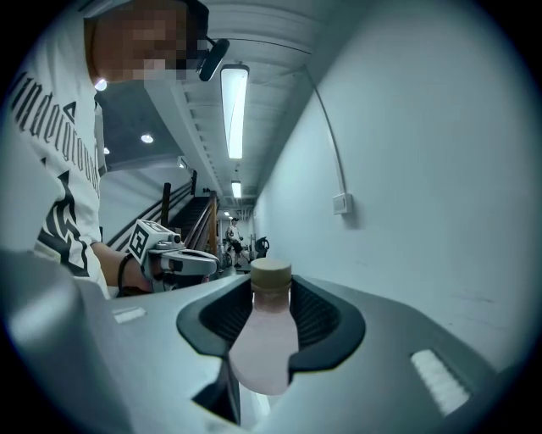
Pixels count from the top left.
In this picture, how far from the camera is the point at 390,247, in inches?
13.8 inches
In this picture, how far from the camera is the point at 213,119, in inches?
53.3 inches
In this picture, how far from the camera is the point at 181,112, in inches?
37.8 inches
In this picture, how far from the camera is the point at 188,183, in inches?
179.4 inches
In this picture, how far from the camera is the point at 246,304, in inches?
3.5 inches
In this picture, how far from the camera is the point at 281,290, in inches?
3.5 inches
